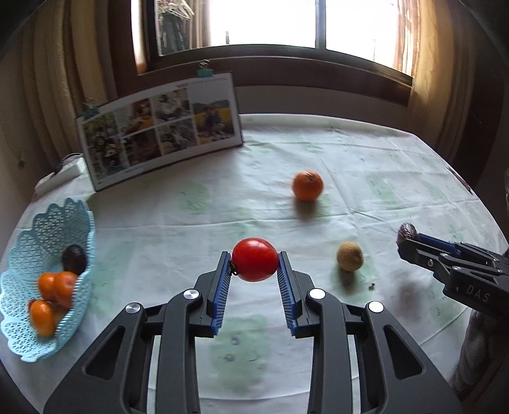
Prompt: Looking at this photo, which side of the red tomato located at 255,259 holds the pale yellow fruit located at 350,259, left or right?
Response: Right

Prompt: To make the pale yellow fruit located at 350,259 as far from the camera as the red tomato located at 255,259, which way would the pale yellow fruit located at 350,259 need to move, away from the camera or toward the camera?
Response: Toward the camera

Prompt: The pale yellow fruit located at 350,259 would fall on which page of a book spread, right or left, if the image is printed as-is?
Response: Right

